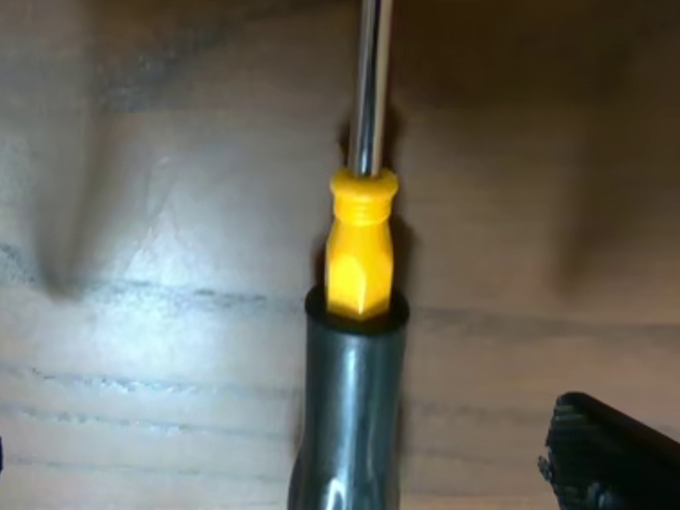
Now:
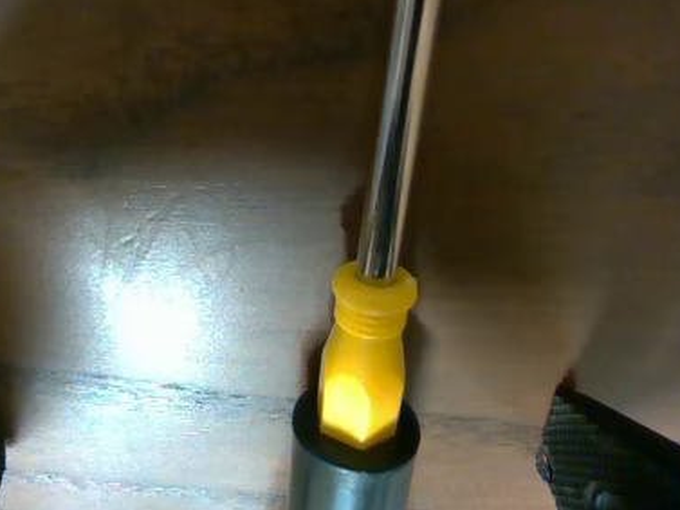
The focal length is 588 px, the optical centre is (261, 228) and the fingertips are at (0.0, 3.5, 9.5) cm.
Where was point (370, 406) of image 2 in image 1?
[365, 282]
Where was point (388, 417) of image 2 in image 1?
[381, 293]
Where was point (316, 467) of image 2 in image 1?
[324, 337]
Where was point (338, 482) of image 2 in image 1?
[343, 346]
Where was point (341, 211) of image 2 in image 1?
[335, 129]
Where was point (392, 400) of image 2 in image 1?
[384, 278]
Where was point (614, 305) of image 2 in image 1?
[569, 202]
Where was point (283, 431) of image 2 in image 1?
[297, 329]
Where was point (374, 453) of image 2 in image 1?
[371, 322]
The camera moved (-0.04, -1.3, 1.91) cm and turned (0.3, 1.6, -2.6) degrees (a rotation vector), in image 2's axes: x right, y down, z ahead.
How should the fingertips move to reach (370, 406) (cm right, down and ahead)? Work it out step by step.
Match in image 1: (365, 282)
Lens distortion: small
With the camera's turn undone = (365, 282) rotated by (-0.3, -1.6, 2.6) degrees = (346, 289)
Parallax in y = 289 - 406 = -117 px
Pixels from centre = 289 - 228 = 61 px
Depth = (focal length * move down - pixels from centre * move ahead) / parallax = (588 * (-1.3) - 61 * 1.91) / (-117) = (-764.4 - 116.51) / (-117) = -880.91 / (-117) = 7.5 cm
Right of the camera = (x - centre x) * depth / focal length = (370 - 261) * 7.5 / 588 = 1.4 cm
Down from the camera = (y - centre y) * depth / focal length = (406 - 228) * 7.5 / 588 = 2.3 cm
Offset = (right, down, depth) - fingertips = (1.4, 2.3, 7.5) - (0.0, 3.5, 9.5) = (1.4, -1.2, -2.0) cm
Between the fingers? no
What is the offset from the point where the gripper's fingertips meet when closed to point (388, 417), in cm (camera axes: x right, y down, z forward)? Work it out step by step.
Match in image 1: (381, 293)
Lens distortion: small
With the camera's turn undone = (381, 293) rotated by (-0.3, -1.6, 2.6) degrees = (361, 301)
Parallax in y = 301 - 417 = -116 px
Pixels from centre = 301 - 228 = 73 px
Depth = (focal length * move down - pixels from centre * move ahead) / parallax = (588 * (-1.3) - 73 * 1.91) / (-116) = (-764.4 - 139.43) / (-116) = -903.83 / (-116) = 7.8 cm
Right of the camera = (x - centre x) * depth / focal length = (388 - 261) * 7.8 / 588 = 1.7 cm
Down from the camera = (y - centre y) * depth / focal length = (417 - 228) * 7.8 / 588 = 2.5 cm
Offset = (right, down, depth) - fingertips = (1.7, 2.5, 7.8) - (0.0, 3.5, 9.5) = (1.7, -1.0, -1.7) cm
Between the fingers? maybe
